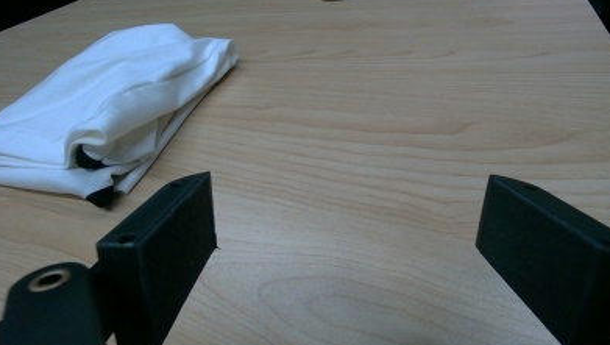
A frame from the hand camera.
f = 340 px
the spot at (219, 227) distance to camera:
16.8 centimeters.
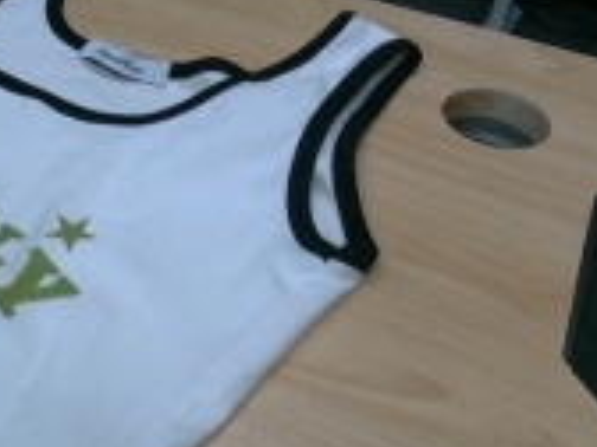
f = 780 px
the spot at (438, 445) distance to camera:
24.4 centimeters.
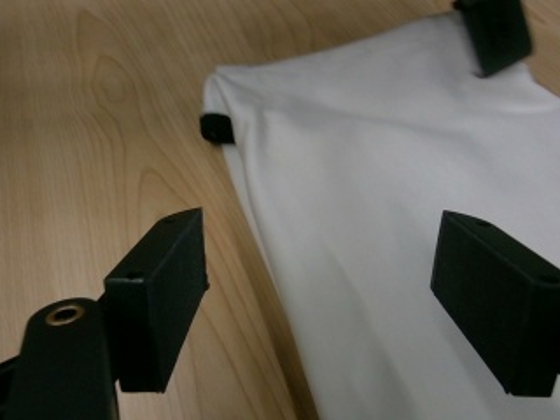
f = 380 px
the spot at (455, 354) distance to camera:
13.4 centimeters.
